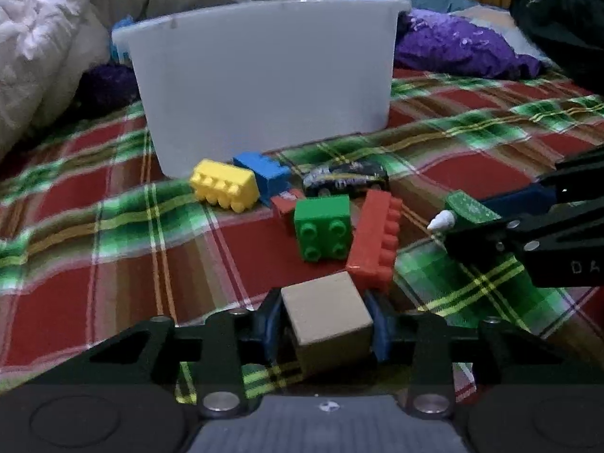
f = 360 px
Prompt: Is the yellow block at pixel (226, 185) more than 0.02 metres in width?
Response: yes

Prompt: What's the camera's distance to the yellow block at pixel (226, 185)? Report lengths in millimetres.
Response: 245 millimetres or so.

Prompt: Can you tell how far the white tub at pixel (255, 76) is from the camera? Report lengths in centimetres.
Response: Roughly 27.7 centimetres.

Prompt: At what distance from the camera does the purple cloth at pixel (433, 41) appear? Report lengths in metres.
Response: 0.564 metres, roughly.

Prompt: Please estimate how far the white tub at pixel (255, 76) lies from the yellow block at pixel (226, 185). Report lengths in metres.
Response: Estimated: 0.101 metres.

